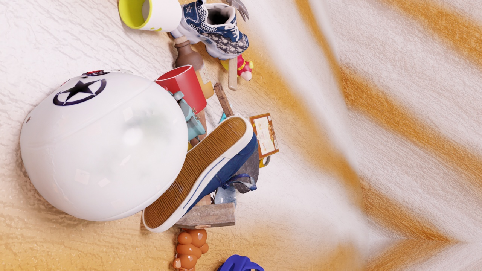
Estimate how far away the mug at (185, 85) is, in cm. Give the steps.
Edges: (163, 74), (205, 107)
Physical size ~ 12.0 cm
Size in the image = sqrt((205 - 163)**2 + (107 - 74)**2) = 53 px
Focal length ~ 350 px
Depth = focal length * physical size / size in the image = 350 * 12.0 / 53 = 79.2 cm
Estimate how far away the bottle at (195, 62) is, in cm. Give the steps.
Edges: (173, 40), (214, 92)
Physical size ~ 16.0 cm
Size in the image = sqrt((214 - 173)**2 + (92 - 40)**2) = 66 px
Depth = focal length * physical size / size in the image = 350 * 16.0 / 66 = 84.8 cm
